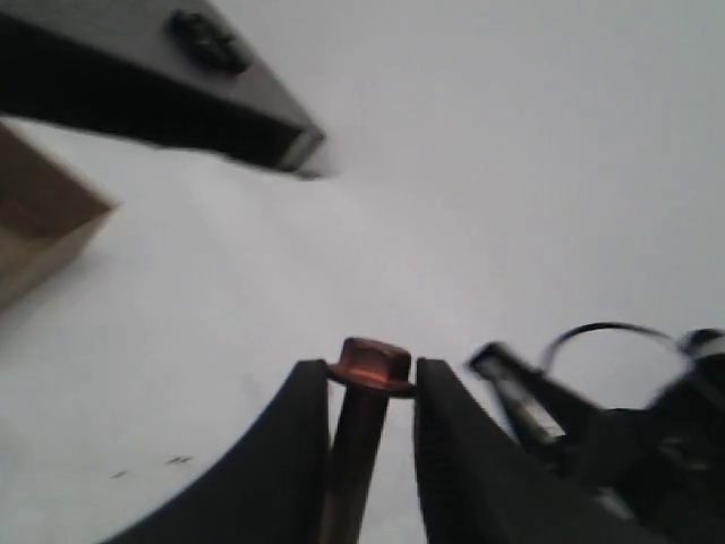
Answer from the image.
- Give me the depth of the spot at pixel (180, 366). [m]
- 0.327 metres
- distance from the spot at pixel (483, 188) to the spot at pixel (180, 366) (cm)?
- 59.1 centimetres
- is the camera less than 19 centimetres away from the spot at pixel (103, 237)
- no
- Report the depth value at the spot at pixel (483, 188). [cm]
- 82.2 centimetres
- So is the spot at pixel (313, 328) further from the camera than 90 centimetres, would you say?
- no
